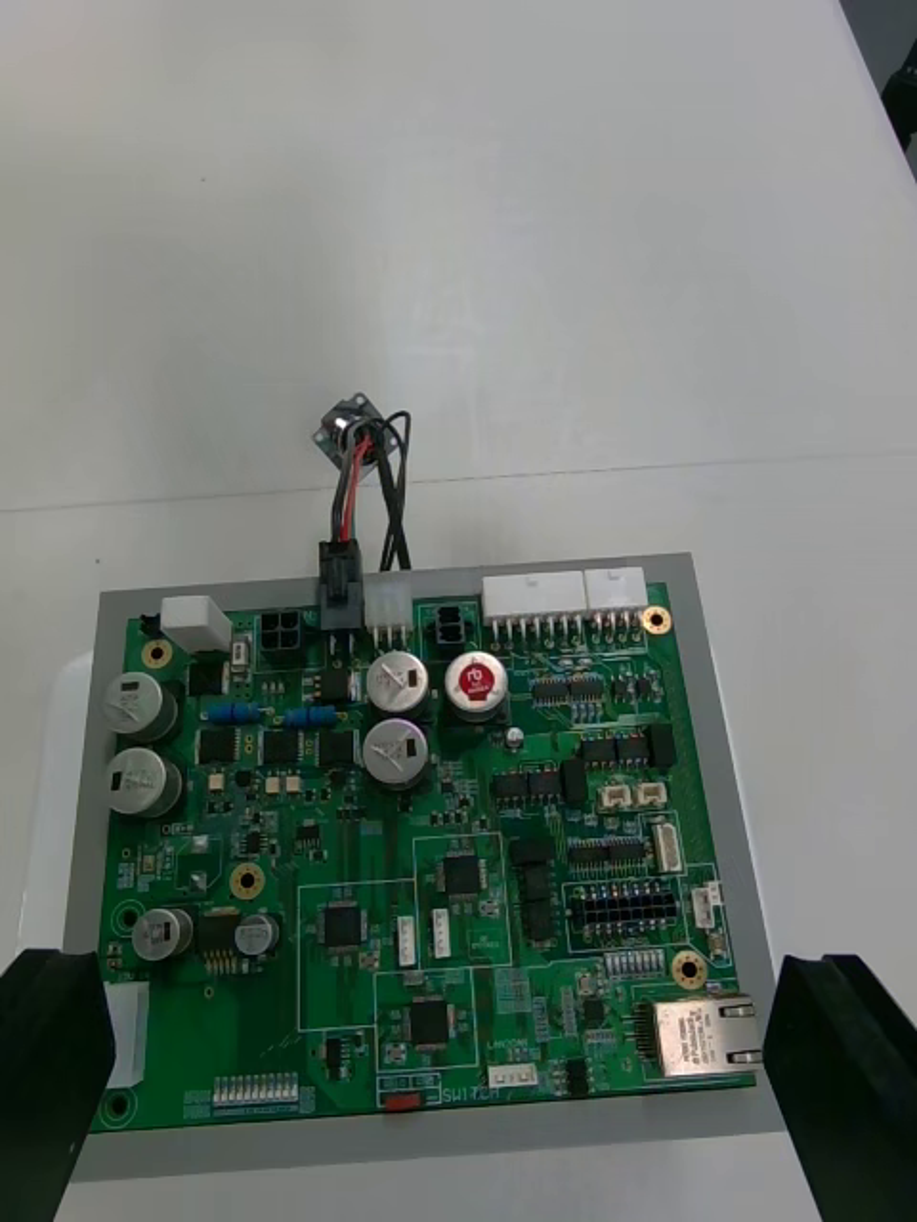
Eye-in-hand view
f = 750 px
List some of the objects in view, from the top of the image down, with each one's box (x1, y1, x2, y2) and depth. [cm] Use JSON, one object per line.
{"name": "metal connector with wires", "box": [313, 393, 411, 632], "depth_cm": 32.5}
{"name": "gray rectangular plate", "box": [65, 554, 783, 1180], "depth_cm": 19.1}
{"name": "green circuit board", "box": [94, 584, 755, 1132], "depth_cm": 20.8}

